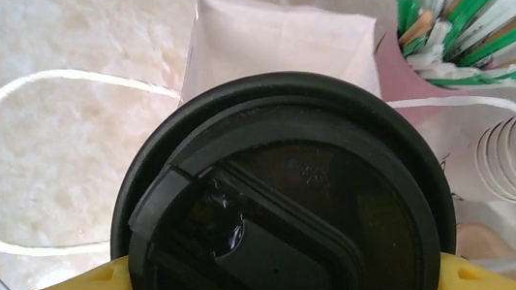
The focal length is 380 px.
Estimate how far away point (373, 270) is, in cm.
8.8
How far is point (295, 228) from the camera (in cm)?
8.5
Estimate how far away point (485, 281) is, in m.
0.08
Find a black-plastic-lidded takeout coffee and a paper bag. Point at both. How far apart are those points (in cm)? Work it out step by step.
Black-plastic-lidded takeout coffee: at (285, 223), depth ≈ 8.6 cm
Paper bag: at (241, 38), depth ≈ 26.5 cm
Difference across the image ≈ 9.2 cm
Depth difference = 26.5 − 8.6 = 17.9 cm
Distance = √(difference across the image² + depth difference²) = √(9.2² + 17.9²) = 20.1 cm
